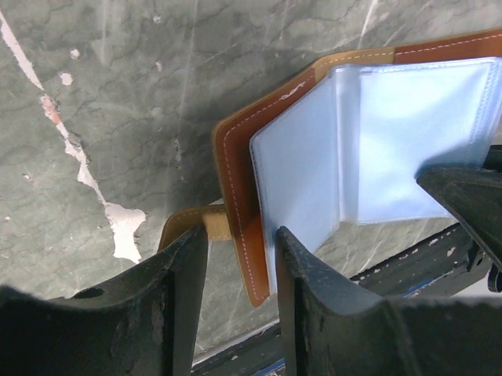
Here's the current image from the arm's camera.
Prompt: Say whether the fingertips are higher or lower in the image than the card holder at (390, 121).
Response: In the image, the fingertips appear lower than the card holder at (390, 121).

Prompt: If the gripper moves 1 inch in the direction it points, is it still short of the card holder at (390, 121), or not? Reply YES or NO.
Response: YES

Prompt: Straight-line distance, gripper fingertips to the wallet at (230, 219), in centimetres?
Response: Distance is 1.8 centimetres.

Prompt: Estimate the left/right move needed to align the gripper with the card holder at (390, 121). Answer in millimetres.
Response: 69 millimetres to the right to line up with the card holder at (390, 121).

